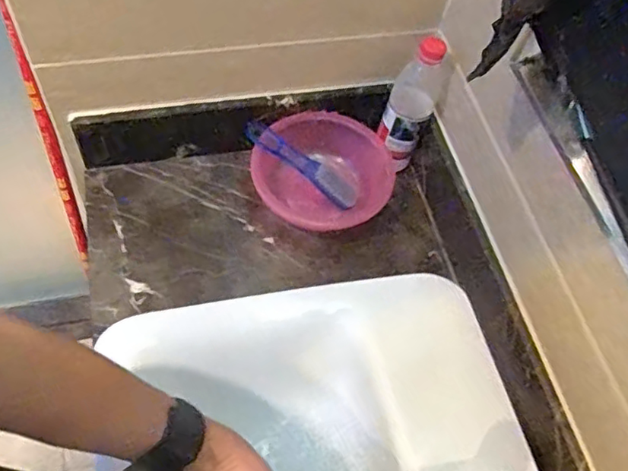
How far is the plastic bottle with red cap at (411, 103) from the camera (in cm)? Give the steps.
Opposite edges: (444, 41), (395, 170)
Real size ≈ 19.1 cm
Size in pixels = √((444 - 395)² + (170 - 41)²) = 138 px
Focal length ≈ 580 px
Depth = focal length · real size / size in pixels = 580 · 19.1 / 138 = 80.3 cm
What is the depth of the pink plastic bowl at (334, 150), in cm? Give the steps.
Opposite edges: (249, 170), (395, 170)
Real size ≈ 20.9 cm
Size in pixels = 395 - 249 = 146 px
Depth = focal length · real size / size in pixels = 580 · 20.9 / 146 = 83.0 cm
